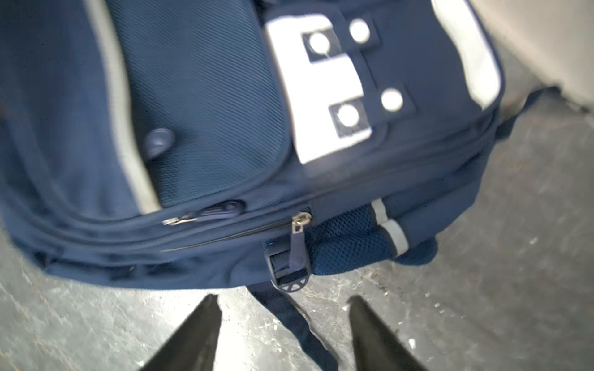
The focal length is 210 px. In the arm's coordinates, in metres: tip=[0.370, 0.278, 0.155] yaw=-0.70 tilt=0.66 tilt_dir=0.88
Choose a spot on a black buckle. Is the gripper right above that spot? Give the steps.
Black buckle: at (291, 275)
Going straight down, the gripper lands at: (289, 274)
Gap right in the picture ≈ 0.001 m
Gap up in the picture ≈ -0.002 m
Picture right, in the arm's axes = (cos(yaw), sin(yaw)) = (cos(-0.70), sin(-0.70)) = (0.765, -0.644)
Picture up, in the arm's axes = (-sin(yaw), cos(yaw)) = (0.644, 0.765)
Move = gap right × picture right + gap up × picture up = 0.001 × (0.765, -0.644) + (-0.002) × (0.644, 0.765) = (-0.001, -0.002) m
Goal = tip + move = (0.370, 0.278) + (-0.001, -0.002) = (0.369, 0.276) m
Distance to move = √((-0.001)² + (-0.002)²) = 0.002 m
Lined up (within 0.02 m)? 0.002 < 0.02, so yes
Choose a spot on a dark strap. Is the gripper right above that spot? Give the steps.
Dark strap: at (290, 317)
Going straight down, the gripper lands at: (289, 274)
Gap right in the picture ≈ 0.001 m
Gap up in the picture ≈ -0.055 m
Picture right, in the arm's axes = (cos(yaw), sin(yaw)) = (cos(-0.70), sin(-0.70)) = (0.765, -0.644)
Picture up, in the arm's axes = (-sin(yaw), cos(yaw)) = (0.644, 0.765)
Move = gap right × picture right + gap up × picture up = 0.001 × (0.765, -0.644) + (-0.055) × (0.644, 0.765) = (-0.035, -0.043) m
Goal = tip + move = (0.370, 0.278) + (-0.035, -0.043) = (0.335, 0.235) m
Distance to move = √((-0.035)² + (-0.043)²) = 0.055 m
Lined up (within 0.02 m)? 0.055 ≥ 0.02, so no
